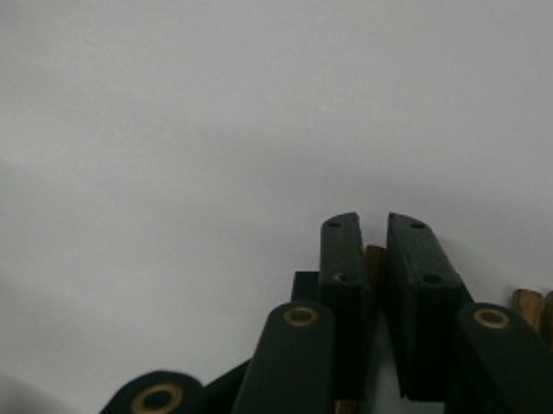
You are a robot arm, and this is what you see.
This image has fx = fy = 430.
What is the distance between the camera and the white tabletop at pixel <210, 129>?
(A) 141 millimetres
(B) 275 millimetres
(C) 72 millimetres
A
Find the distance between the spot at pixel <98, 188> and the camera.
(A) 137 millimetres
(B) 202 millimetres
A
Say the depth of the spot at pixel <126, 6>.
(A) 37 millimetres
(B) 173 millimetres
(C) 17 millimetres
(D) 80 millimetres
B
